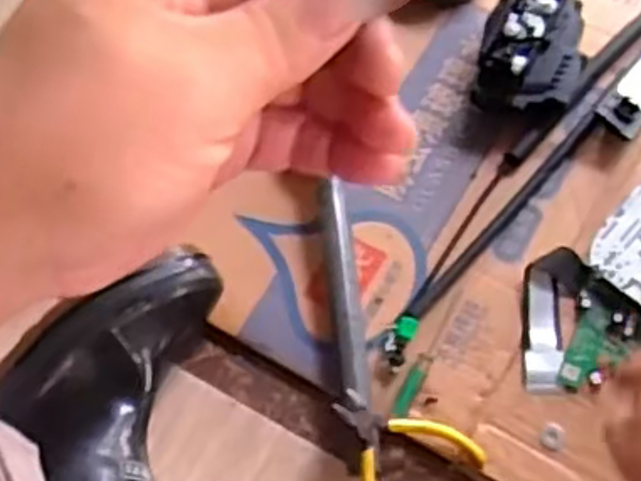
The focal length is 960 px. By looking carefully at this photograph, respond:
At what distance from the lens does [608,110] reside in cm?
76.6

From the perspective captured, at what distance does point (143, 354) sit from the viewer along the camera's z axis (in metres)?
0.710

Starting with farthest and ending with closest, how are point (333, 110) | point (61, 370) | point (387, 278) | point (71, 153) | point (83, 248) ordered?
point (387, 278) → point (61, 370) → point (333, 110) → point (83, 248) → point (71, 153)

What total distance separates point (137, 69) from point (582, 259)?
1.892ft

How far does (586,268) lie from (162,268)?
1.062 feet

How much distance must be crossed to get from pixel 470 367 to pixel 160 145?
0.534m

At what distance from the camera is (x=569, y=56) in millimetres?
778

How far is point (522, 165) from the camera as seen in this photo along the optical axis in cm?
78.8

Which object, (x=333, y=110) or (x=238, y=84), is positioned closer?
(x=238, y=84)

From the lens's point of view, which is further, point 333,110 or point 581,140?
point 581,140

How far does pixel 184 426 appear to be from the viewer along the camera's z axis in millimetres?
733

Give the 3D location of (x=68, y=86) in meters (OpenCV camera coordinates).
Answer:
(-0.055, -0.034, 0.220)

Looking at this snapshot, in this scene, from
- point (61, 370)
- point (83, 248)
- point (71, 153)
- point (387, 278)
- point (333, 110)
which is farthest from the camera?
point (387, 278)

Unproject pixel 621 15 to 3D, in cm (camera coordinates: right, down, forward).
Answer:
(26.4, -19.8, 82.6)

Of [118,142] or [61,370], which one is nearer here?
[118,142]

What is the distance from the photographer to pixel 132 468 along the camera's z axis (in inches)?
26.87

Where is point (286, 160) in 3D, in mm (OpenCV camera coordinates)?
(-10, -24, 291)

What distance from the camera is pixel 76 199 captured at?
223mm

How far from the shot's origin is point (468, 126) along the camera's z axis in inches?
31.73

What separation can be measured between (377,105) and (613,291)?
1.666 feet

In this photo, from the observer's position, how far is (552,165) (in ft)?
2.570

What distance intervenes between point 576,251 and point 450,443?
0.183 meters

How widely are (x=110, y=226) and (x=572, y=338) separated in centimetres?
55.3
